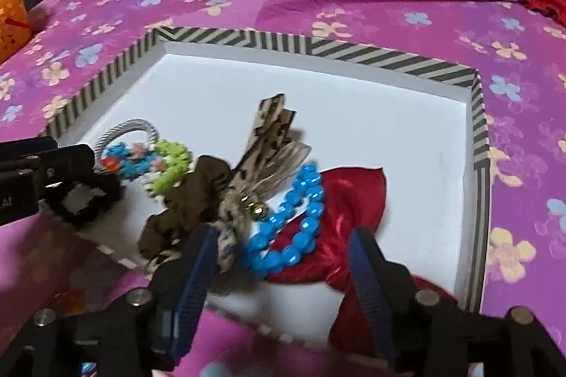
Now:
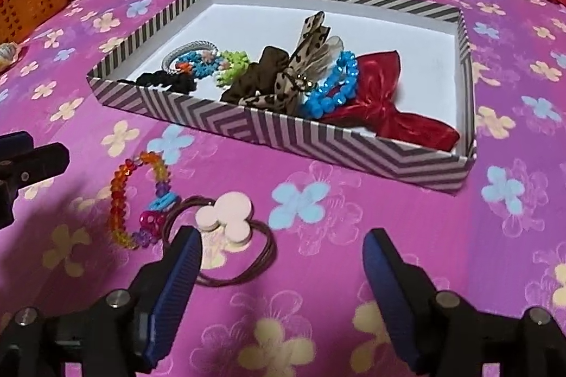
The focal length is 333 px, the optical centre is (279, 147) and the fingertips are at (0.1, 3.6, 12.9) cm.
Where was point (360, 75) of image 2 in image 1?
[326, 206]
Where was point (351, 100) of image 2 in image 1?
[309, 255]
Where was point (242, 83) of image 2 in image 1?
[162, 220]
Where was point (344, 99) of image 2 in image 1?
[299, 255]
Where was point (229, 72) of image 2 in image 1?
[162, 178]
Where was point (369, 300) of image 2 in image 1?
out of view
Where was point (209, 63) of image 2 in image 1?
[141, 159]
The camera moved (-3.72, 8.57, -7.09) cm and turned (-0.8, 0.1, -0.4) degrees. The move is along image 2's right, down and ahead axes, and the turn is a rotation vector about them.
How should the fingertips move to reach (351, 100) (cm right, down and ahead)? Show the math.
Match in image 1: (309, 255)
Lens distortion: small
Without the rotation = (309, 255) rotated by (0.8, -0.1, 0.4) degrees = (308, 250)
Parallax in y = 250 - 100 = 150 px
Pixels from centre = 250 - 147 = 103 px
Depth = (focal length * move down - pixels from centre * move ahead) / parallax = (333 * 8.57 - 103 * (-7.09)) / 150 = (2853.81 - (-730.27)) / 150 = 3584.08 / 150 = 23.9 cm
Right of the camera ≈ 5.3 cm
Down from the camera ≈ -3.5 cm
From the fingertips = (right, down, depth) - fingertips = (5.3, -3.5, 23.9) - (0.1, 3.6, 12.9) = (5.2, -7.1, 11.0) cm
Between the fingers? no
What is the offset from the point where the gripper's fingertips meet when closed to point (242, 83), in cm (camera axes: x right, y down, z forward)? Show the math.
Match in image 1: (162, 220)
Lens distortion: small
Without the rotation = (162, 220) rotated by (0.8, -0.1, 0.4) degrees = (161, 214)
Parallax in y = 214 - 83 = 131 px
Pixels from centre = 214 - 147 = 67 px
Depth = (focal length * move down - pixels from centre * move ahead) / parallax = (333 * 8.57 - 67 * (-7.09)) / 131 = (2853.81 - (-475.03)) / 131 = 3328.84 / 131 = 25.4 cm
Right of the camera = (x - centre x) * depth / focal length = (242 - 279) * 25.4 / 333 = -2.8 cm
Down from the camera = (y - centre y) * depth / focal length = (83 - 147) * 25.4 / 333 = -4.9 cm
From the fingertips = (right, down, depth) - fingertips = (-2.8, -4.9, 25.4) - (0.1, 3.6, 12.9) = (-2.9, -8.5, 12.5) cm
Between the fingers? no
